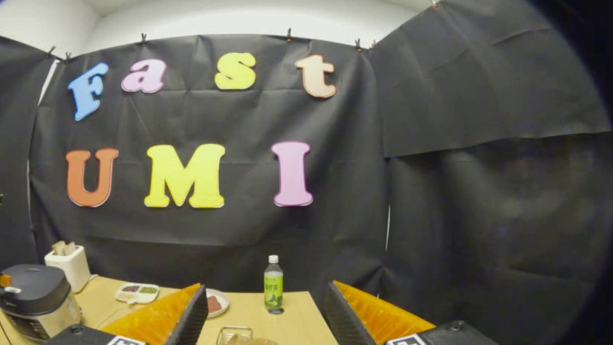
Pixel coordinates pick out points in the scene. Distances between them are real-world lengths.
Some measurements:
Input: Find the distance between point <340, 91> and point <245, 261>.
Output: 983 mm.
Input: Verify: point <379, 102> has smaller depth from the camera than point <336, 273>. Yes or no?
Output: No.
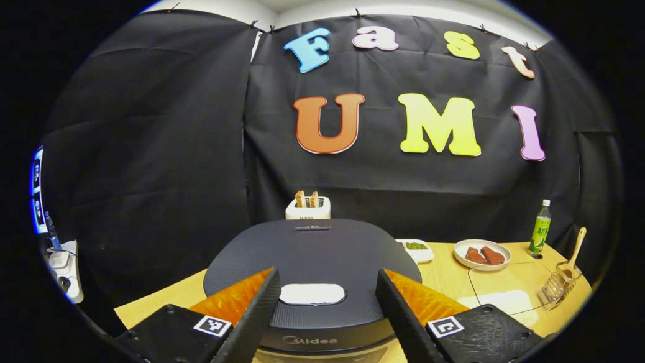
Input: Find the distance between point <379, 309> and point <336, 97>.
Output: 702 mm.
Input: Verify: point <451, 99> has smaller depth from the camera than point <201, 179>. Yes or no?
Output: Yes.
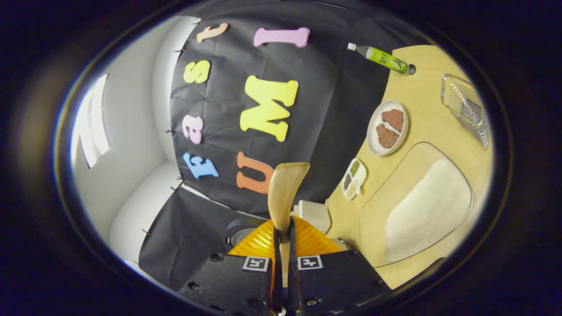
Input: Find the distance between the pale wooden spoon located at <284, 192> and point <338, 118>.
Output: 615 mm.
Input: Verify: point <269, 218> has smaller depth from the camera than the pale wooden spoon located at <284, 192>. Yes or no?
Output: No.
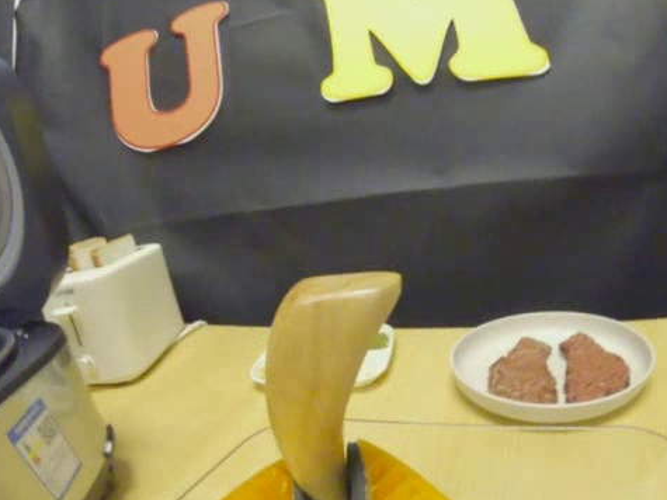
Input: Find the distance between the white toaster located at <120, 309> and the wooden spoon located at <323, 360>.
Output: 491 mm.
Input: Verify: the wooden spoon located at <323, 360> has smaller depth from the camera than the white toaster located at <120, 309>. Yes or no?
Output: Yes.
